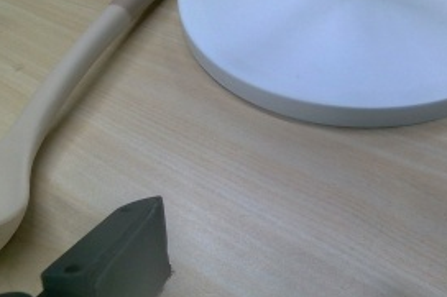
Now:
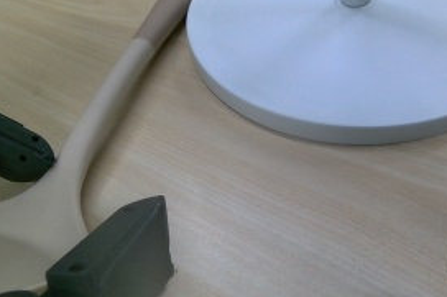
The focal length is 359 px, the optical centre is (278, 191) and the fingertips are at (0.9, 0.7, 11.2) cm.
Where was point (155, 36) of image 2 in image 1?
[132, 5]
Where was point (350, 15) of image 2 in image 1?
out of view
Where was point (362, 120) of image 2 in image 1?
[361, 101]
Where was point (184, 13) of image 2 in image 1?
out of view
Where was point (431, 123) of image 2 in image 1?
[434, 106]
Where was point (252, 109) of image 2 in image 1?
[244, 87]
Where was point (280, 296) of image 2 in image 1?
[273, 285]
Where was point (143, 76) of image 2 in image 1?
[119, 47]
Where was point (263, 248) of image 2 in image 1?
[257, 235]
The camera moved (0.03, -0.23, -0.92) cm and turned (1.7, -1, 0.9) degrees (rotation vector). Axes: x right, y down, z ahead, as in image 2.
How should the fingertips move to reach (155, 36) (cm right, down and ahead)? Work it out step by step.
Same point in image 1: (132, 5)
Lens distortion: too large to triangulate
Estimated depth: about 21.7 cm
Right of the camera = (x - centre x) * depth / focal length = (155 - 278) * 21.7 / 359 = -7.4 cm
Down from the camera = (y - centre y) * depth / focal length = (36 - 191) * 21.7 / 359 = -9.4 cm
From the fingertips = (right, down, depth) - fingertips = (-7.4, -9.4, 21.7) - (0.9, 0.7, 11.2) = (-8.3, -10.1, 10.5) cm
Would closing now pinch that exact spot? no
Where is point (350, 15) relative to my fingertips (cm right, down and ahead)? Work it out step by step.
Same point in image 1: out of view, so can't triangulate
Estimated depth: about 21.1 cm
Right of the camera: about 4.3 cm
Down from the camera: about -10.5 cm
From the fingertips = (right, down, depth) - fingertips = (4.3, -10.5, 21.1) - (0.9, 0.7, 11.2) = (3.4, -11.2, 9.9) cm
Would closing now pinch that exact spot? no
